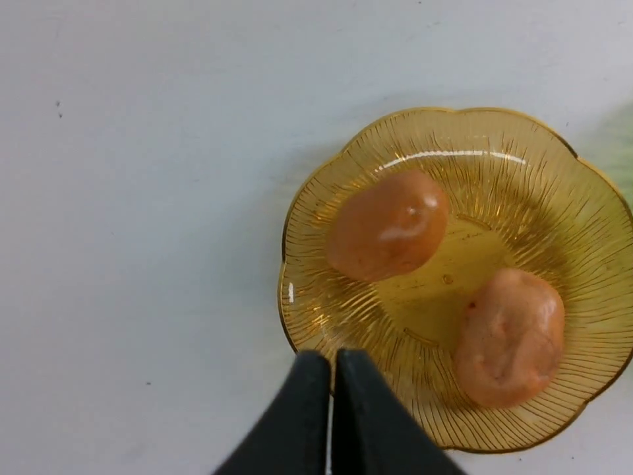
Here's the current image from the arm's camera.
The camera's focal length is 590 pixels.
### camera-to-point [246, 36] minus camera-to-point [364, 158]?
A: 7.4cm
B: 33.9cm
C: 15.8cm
A

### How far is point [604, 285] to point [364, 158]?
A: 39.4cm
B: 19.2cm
B

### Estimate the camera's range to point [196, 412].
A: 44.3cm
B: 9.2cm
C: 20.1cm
A

